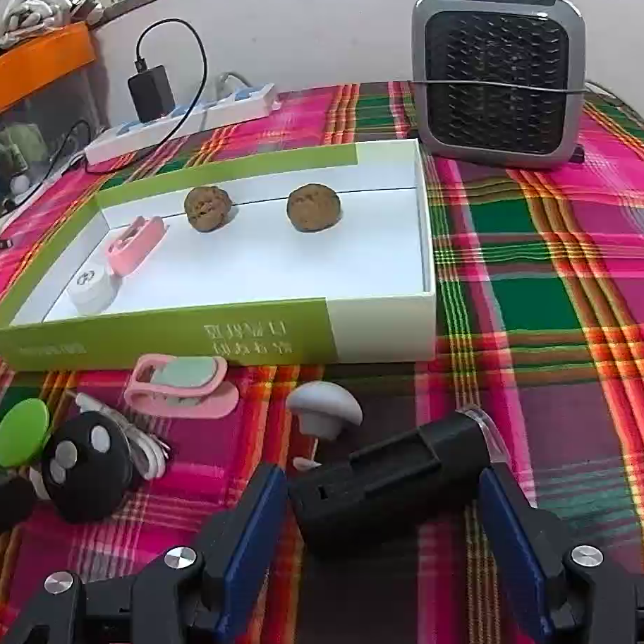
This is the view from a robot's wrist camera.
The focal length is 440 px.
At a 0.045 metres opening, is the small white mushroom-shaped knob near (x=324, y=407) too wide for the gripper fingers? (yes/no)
No
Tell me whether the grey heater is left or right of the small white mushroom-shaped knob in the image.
Right
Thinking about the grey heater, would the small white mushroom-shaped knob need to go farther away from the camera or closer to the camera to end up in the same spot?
Farther
